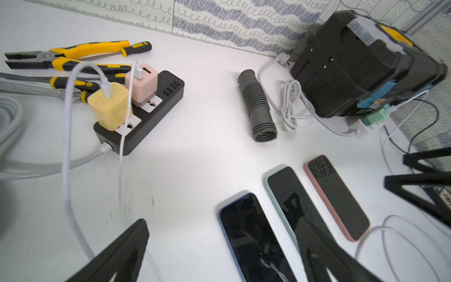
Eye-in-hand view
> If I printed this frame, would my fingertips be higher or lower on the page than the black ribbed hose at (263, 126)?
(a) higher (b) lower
(b)
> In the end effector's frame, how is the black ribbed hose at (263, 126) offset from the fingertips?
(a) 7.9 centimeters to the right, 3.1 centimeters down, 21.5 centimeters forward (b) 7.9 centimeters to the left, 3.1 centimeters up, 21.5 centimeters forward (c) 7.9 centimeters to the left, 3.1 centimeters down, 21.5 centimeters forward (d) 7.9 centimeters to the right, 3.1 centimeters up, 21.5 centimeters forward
(a)
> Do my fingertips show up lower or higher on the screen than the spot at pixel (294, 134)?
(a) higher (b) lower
(b)
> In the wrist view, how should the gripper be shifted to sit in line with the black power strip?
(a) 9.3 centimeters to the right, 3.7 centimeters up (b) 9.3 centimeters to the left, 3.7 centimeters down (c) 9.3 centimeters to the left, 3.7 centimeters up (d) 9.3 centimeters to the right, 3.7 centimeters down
(c)
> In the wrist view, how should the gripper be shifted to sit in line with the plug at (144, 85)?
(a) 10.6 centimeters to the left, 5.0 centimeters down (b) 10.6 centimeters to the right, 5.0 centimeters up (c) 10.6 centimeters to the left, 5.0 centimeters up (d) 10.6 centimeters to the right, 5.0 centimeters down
(c)
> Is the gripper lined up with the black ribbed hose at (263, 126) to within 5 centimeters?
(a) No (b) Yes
(a)
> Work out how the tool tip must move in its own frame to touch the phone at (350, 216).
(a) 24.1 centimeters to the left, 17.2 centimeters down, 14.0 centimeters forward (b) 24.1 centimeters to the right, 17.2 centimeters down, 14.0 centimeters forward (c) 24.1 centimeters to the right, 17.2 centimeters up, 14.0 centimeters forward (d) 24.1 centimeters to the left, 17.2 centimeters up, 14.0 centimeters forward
(b)
